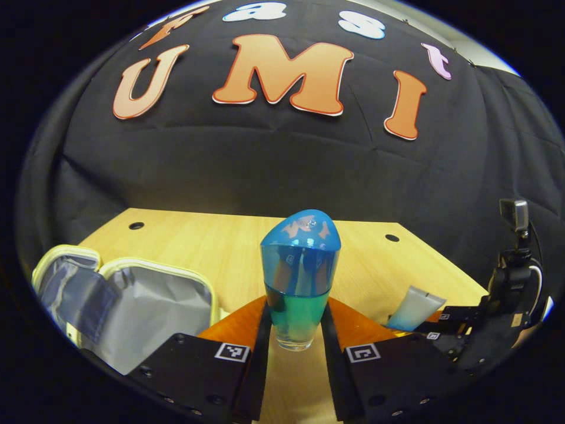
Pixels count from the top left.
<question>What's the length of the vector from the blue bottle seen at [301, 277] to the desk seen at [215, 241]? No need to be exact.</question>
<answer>17 in</answer>
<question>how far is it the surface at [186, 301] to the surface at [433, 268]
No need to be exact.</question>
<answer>26 in</answer>
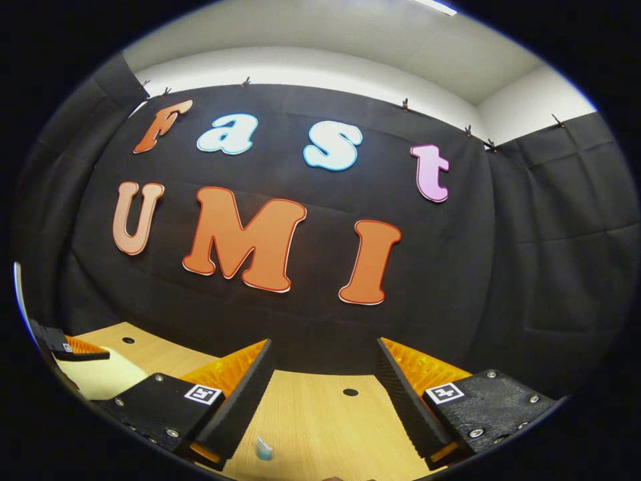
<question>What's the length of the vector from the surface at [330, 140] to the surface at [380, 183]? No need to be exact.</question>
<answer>9 in</answer>
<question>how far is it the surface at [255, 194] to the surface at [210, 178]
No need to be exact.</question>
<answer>7 in</answer>
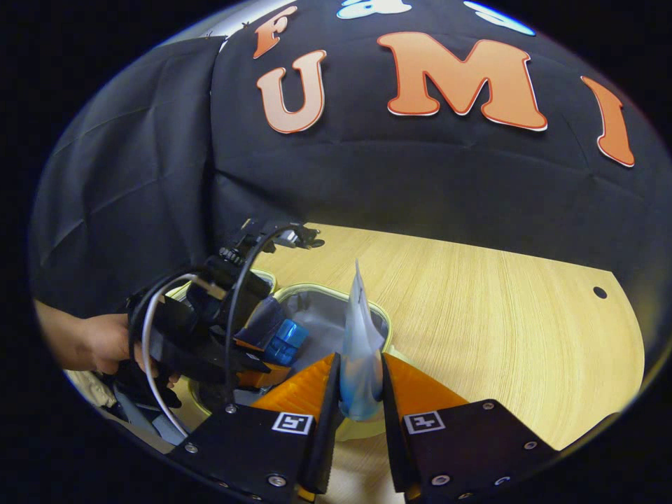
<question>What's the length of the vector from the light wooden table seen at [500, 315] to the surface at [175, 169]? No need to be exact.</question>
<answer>44 in</answer>
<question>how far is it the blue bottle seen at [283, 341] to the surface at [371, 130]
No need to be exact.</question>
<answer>21 in</answer>
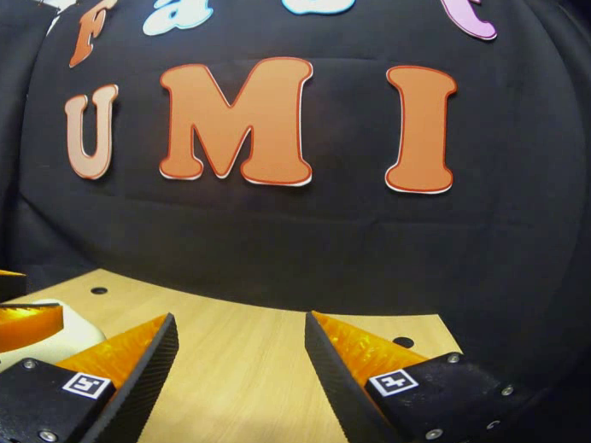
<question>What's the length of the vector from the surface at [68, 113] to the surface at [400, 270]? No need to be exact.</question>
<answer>42 in</answer>
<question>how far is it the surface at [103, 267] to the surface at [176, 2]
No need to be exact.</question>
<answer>38 in</answer>
